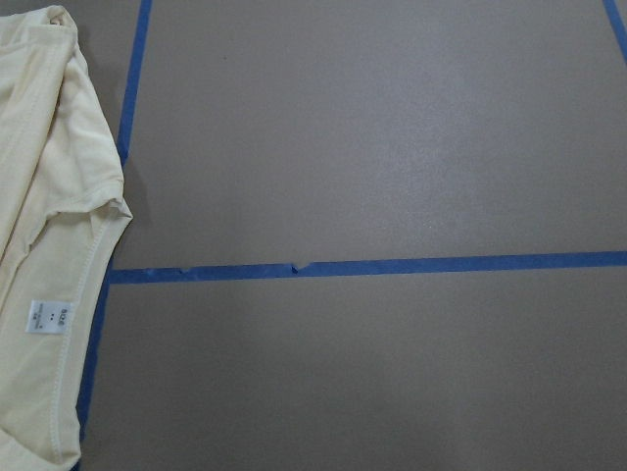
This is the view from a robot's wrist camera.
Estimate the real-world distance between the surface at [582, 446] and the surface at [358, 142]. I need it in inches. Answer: 9 in
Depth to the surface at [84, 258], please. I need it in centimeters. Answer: 31 cm
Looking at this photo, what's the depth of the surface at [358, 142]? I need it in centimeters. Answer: 34 cm
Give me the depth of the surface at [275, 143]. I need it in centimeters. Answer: 34 cm
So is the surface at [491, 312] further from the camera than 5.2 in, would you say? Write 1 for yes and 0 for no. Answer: 1
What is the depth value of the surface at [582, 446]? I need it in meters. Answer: 0.25 m
